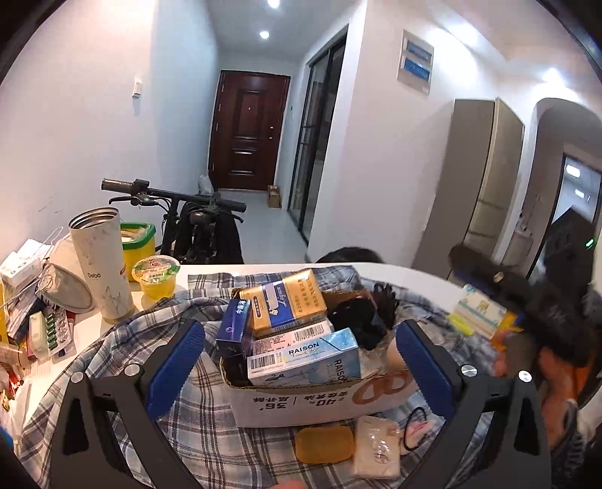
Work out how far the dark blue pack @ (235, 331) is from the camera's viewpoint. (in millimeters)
167 millimeters.
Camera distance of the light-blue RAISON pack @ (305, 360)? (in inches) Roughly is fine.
6 inches.
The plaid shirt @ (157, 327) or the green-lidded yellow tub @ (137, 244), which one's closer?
The plaid shirt.
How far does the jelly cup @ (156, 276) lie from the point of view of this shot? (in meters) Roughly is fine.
0.32 meters.
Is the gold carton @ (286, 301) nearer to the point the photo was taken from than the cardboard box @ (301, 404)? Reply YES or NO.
NO.
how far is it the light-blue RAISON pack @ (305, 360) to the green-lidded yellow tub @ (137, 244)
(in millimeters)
353 millimeters.
